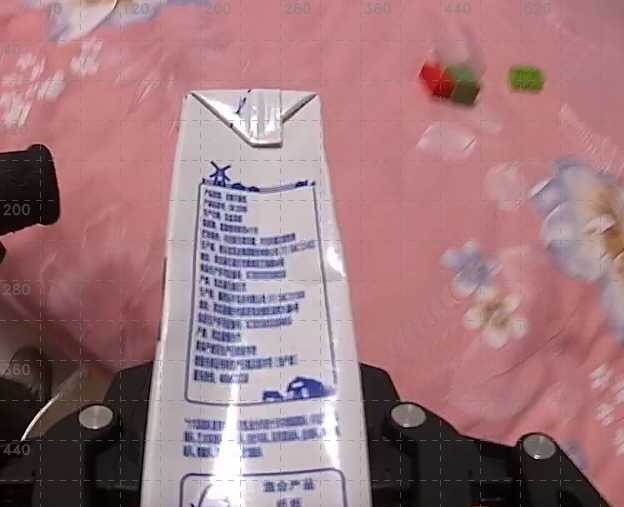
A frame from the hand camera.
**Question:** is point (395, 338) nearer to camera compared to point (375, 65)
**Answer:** Yes.

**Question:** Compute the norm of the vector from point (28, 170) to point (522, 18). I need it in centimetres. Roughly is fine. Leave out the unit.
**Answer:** 72

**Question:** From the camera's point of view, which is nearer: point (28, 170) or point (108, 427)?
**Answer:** point (108, 427)

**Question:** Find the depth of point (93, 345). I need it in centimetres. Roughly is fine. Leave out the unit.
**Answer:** 30

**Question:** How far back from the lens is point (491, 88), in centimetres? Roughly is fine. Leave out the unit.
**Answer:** 45

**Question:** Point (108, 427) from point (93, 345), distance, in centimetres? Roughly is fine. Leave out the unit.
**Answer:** 26

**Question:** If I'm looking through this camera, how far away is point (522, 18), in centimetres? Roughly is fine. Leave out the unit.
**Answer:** 59

